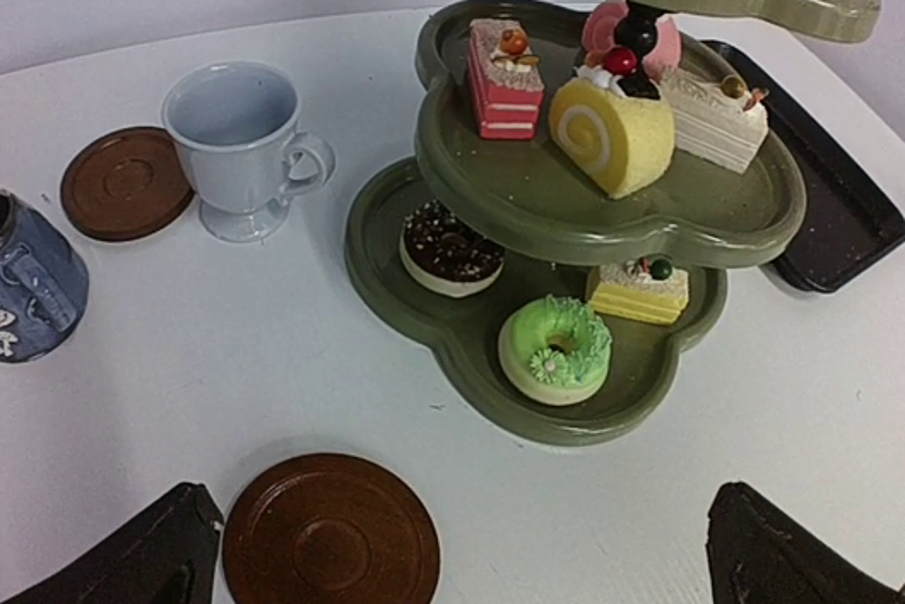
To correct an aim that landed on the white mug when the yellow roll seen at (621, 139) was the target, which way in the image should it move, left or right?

right

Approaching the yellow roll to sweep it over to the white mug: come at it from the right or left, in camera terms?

right

